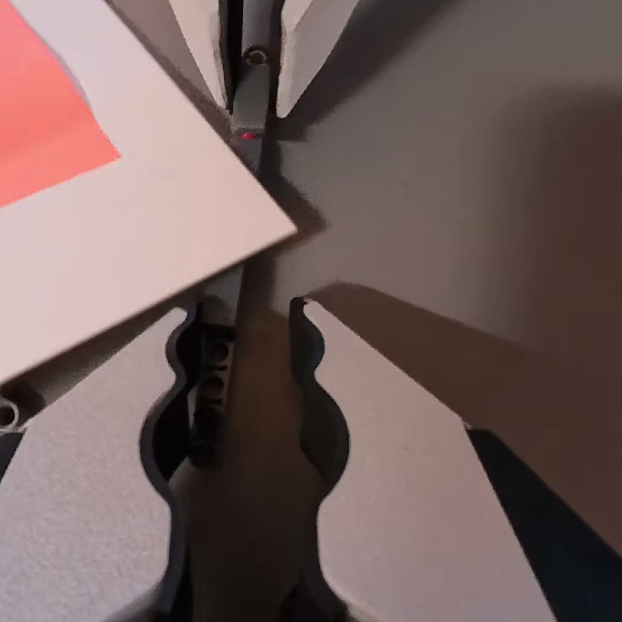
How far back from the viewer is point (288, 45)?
0.438ft

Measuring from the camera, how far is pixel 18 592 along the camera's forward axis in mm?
64

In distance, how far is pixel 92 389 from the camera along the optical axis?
0.324 feet

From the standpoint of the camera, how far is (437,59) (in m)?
0.17

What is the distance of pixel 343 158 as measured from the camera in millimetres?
166

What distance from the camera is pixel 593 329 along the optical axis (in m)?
0.16
